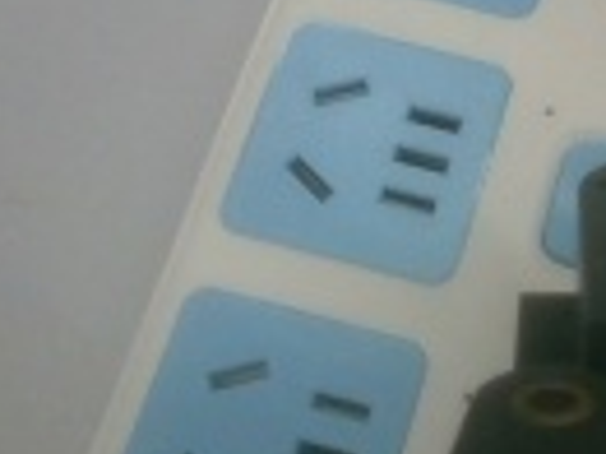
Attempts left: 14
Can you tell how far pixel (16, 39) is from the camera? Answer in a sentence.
From where the picture was taken, pixel (16, 39) is about 7.8 inches away.
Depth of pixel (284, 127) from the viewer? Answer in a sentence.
By my estimate, pixel (284, 127) is 5.9 inches from the camera.
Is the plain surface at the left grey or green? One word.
Grey
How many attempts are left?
There are 14 attempts left.
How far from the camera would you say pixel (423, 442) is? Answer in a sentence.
Pixel (423, 442) sits 5.3 inches from the camera.
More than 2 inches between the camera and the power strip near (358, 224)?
Yes
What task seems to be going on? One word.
Plugging
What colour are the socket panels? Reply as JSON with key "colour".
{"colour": "light blue"}
